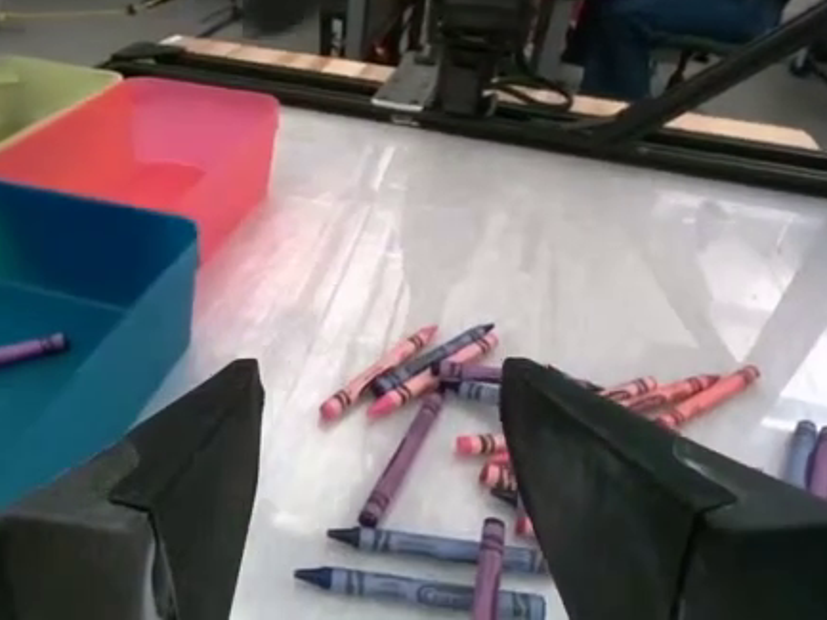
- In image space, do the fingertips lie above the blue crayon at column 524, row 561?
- yes
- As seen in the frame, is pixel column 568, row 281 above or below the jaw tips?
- above
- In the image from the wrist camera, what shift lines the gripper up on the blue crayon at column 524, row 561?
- right by 7.1 cm, down by 13.6 cm
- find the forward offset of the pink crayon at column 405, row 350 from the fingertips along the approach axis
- 21.7 cm
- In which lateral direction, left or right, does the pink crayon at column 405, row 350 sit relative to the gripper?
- right
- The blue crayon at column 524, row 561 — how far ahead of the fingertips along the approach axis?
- 10.1 cm
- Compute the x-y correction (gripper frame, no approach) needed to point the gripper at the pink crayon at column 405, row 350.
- right by 3.5 cm, down by 9.7 cm
